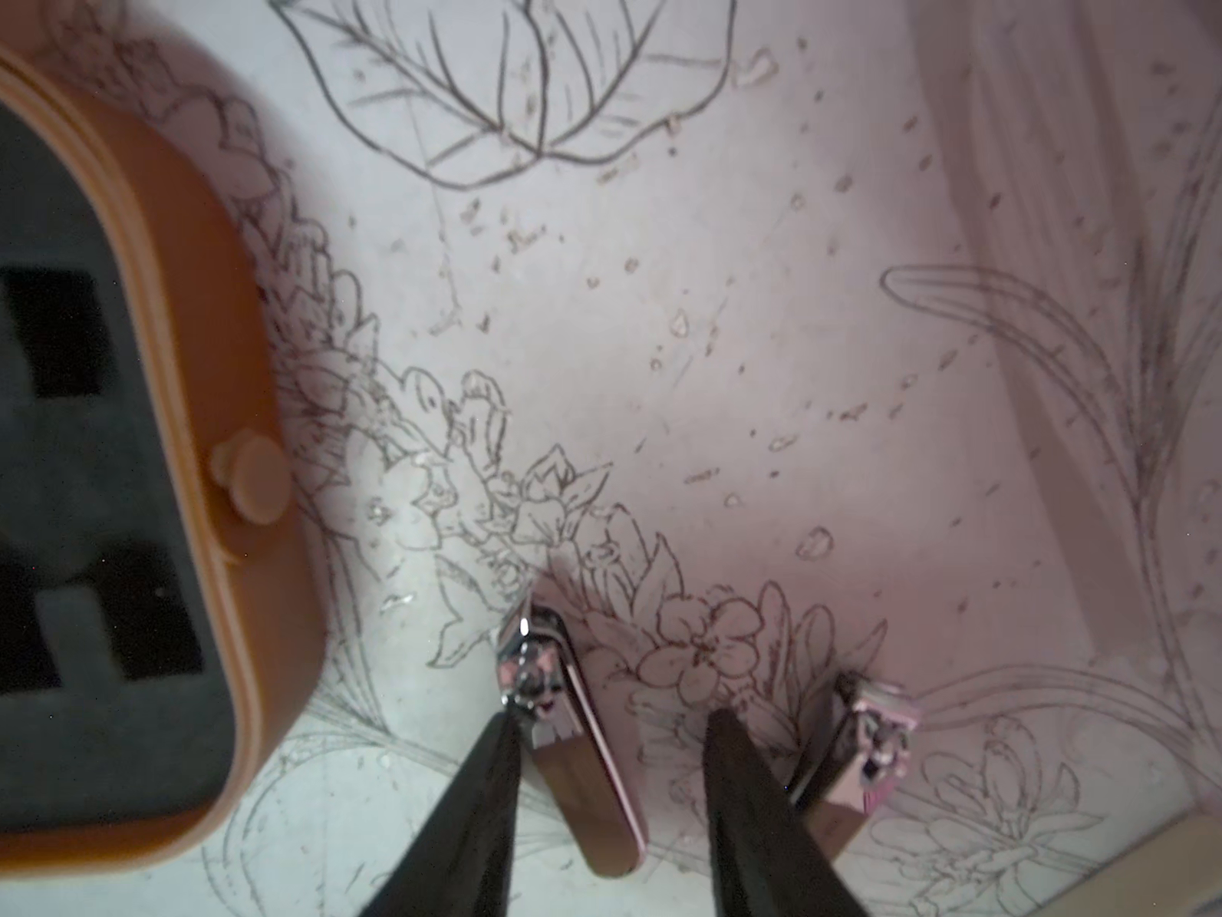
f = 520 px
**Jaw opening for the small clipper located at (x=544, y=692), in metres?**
0.012 metres

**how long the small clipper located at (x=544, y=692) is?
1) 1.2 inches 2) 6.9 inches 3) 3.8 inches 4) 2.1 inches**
4

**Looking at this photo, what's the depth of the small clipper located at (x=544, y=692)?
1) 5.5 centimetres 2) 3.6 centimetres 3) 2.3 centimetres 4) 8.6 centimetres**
4

